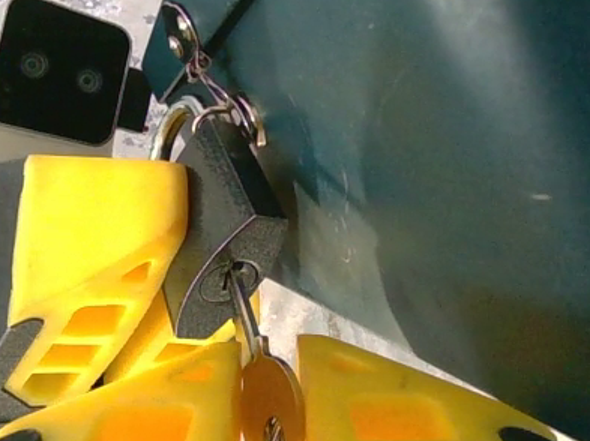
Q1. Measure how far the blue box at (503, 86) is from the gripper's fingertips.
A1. 61mm

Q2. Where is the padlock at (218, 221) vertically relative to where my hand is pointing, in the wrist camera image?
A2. Up: 17mm

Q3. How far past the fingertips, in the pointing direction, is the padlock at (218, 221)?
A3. 16mm

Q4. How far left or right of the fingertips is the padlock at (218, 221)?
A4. Left: 9mm

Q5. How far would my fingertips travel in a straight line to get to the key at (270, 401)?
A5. 15mm

